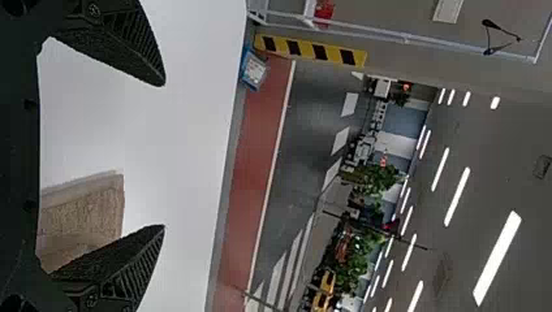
Distance of the spot at (56, 228) relative to the spot at (471, 53)? Give it in m. -> ~1.90 m
For the spot at (245, 159) and the spot at (461, 215), whose distance to the camera is larger? -> the spot at (461, 215)
How far is it from the spot at (534, 273) over to the spot at (461, 215)? Give it in m. -> ~2.59 m
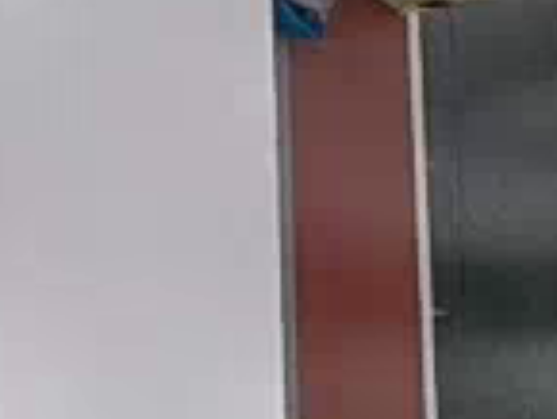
Distance of the spot at (82, 109) relative to the spot at (474, 282)? Give it in m. -> ~3.25 m
For the spot at (124, 259) and the spot at (324, 336), whose distance to the camera is larger? -> the spot at (324, 336)
How far is it from the spot at (170, 147) over to the spot at (170, 17)? Give it in m. -> ~0.06 m
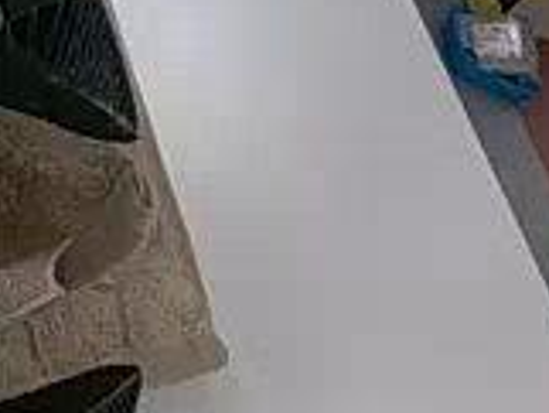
Distance of the spot at (155, 49) relative to the spot at (520, 192)? Give it in m. -> ~1.79 m
For the spot at (155, 49) and the spot at (76, 319), whose distance to the camera is larger? -> the spot at (155, 49)
How far is it from the spot at (155, 39) over to the spot at (110, 346)? Give it in m. -> ~0.14 m
